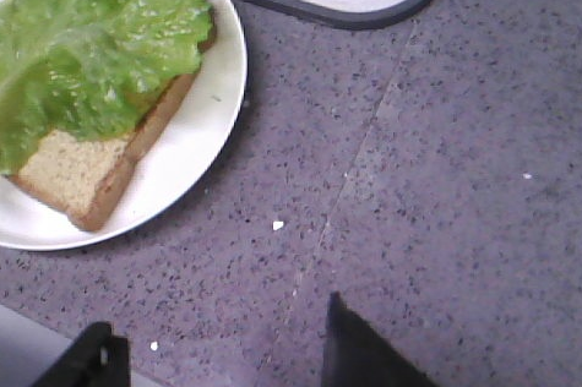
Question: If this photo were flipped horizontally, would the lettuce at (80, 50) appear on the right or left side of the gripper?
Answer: Right

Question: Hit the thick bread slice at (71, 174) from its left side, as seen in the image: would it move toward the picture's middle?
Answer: Yes

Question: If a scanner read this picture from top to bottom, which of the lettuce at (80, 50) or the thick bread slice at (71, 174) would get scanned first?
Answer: The lettuce

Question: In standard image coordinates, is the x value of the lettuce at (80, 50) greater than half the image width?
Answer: No

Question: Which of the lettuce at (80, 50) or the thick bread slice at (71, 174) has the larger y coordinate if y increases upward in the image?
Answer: The lettuce

